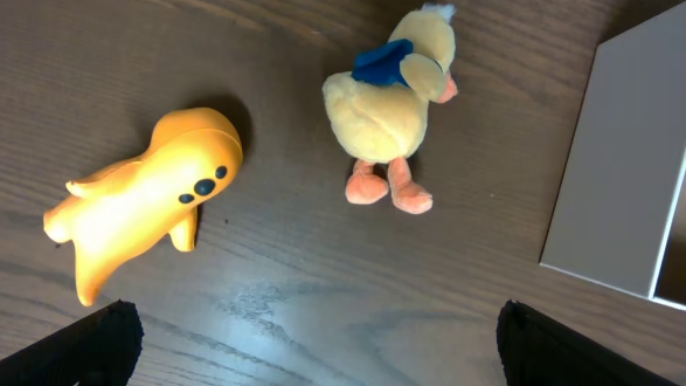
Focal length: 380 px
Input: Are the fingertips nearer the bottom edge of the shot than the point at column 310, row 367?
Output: No.
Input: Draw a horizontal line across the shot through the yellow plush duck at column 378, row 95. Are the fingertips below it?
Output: Yes.
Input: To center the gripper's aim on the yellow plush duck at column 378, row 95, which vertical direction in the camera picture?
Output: Up in the wrist-cam view.
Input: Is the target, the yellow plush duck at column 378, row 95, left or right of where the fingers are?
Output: Right, judging by the image.
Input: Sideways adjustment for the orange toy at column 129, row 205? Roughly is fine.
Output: My estimate is 5 inches to the left.
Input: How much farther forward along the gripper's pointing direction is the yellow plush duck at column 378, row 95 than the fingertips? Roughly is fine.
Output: Still 7 inches.
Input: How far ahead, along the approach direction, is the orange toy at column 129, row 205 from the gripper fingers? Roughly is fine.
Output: 5 inches from the fingertips.
